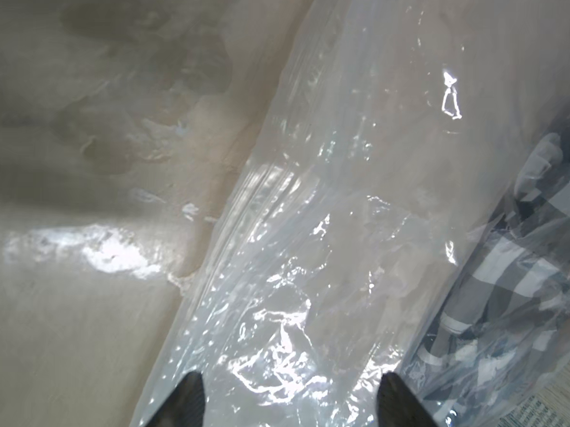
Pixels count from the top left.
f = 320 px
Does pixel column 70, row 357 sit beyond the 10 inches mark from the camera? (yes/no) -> no
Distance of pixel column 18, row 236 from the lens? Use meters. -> 0.106 meters
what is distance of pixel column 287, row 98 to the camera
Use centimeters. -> 12.8 centimeters
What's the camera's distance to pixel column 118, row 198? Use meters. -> 0.115 meters
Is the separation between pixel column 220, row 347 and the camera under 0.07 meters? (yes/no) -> no
